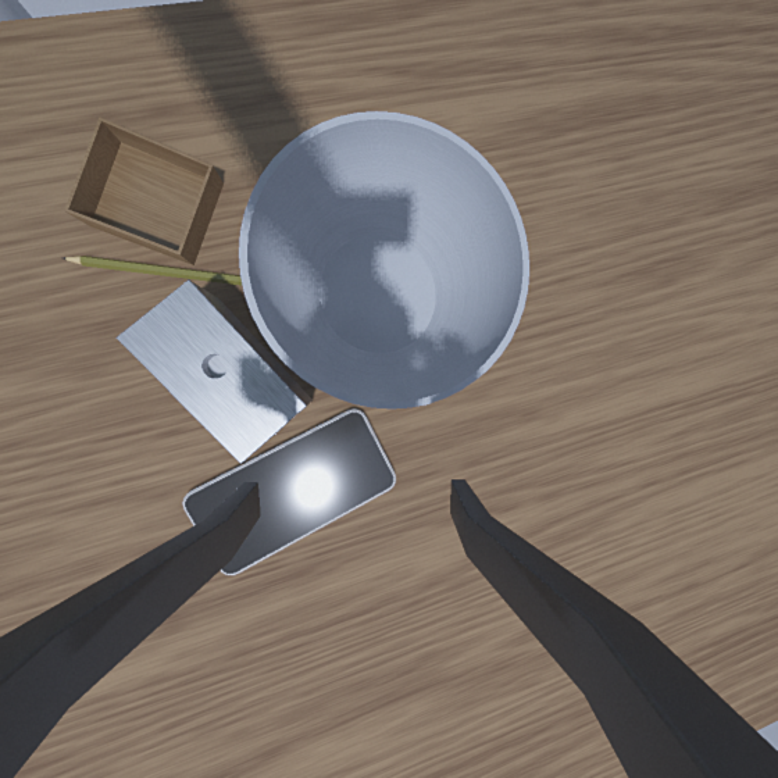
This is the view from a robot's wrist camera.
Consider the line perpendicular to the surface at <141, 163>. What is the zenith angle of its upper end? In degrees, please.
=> 0 deg
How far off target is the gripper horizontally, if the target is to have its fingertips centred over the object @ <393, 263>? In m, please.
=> 0.126 metres
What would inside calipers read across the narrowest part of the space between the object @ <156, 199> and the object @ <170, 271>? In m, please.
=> 0.004 metres
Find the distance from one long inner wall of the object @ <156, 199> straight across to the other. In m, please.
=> 0.065 metres
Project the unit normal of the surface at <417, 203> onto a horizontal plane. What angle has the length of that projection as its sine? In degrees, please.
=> 58 deg
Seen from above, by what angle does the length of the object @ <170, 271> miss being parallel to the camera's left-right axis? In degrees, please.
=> 5 deg
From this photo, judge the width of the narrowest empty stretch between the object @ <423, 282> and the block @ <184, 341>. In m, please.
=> 0.015 metres
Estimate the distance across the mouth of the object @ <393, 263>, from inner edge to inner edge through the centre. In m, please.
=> 0.172 metres
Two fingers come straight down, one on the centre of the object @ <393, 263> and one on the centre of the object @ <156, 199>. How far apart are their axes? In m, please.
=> 0.183 metres
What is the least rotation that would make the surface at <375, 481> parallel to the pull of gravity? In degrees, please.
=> 90 deg
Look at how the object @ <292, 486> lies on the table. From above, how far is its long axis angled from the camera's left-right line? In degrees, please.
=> 27 deg
